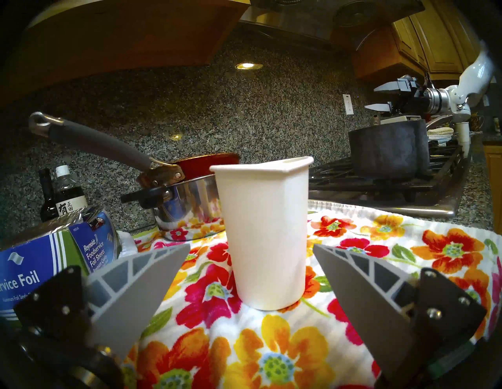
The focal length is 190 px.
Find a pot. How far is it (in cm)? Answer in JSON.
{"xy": [391, 150], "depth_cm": 29.1}
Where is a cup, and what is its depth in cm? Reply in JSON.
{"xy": [264, 197], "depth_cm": 11.0}
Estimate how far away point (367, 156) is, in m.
0.321
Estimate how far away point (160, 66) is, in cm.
51.2
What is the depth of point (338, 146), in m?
0.936
